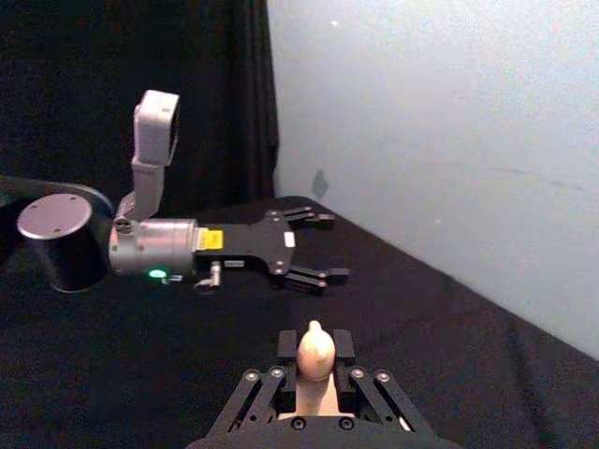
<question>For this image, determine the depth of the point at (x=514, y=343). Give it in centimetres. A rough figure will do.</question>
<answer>About 41 centimetres from the camera.</answer>
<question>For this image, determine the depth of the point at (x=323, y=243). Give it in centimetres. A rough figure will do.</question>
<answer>About 66 centimetres from the camera.</answer>
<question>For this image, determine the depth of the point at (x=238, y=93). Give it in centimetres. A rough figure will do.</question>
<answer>About 91 centimetres from the camera.</answer>
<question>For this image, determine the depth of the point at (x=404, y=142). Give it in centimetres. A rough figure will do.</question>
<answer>About 58 centimetres from the camera.</answer>
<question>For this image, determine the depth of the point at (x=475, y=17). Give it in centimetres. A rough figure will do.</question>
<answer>About 44 centimetres from the camera.</answer>
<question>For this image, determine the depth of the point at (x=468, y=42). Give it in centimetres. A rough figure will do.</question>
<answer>About 45 centimetres from the camera.</answer>
